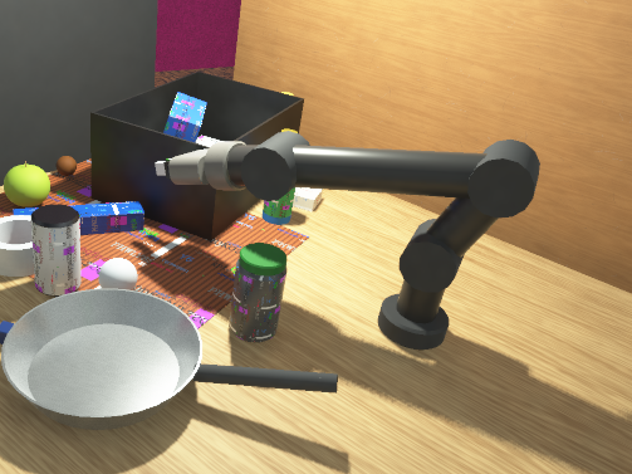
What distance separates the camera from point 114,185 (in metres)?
1.12

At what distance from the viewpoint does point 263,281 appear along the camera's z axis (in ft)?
2.69

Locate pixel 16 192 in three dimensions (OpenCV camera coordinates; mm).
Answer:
(-518, -76, 1045)

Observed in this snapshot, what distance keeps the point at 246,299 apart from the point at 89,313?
0.717 ft

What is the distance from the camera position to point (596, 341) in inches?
40.79

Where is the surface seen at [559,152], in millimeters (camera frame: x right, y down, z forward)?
(458, -159, 1242)

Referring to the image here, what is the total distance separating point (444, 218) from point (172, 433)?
44.6cm

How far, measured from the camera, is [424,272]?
2.881ft

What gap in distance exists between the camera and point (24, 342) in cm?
75.6

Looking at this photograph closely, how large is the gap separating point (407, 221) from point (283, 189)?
49.8cm

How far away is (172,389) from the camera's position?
0.76 meters

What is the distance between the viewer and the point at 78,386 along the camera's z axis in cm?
73.7

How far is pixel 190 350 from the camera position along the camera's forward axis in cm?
79.6

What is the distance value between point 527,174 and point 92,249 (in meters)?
0.67

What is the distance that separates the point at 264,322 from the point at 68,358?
0.857 ft

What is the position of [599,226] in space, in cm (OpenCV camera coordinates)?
(53.3, -1.9, 124.7)

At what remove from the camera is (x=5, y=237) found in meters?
0.96

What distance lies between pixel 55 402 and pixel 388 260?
24.96 inches
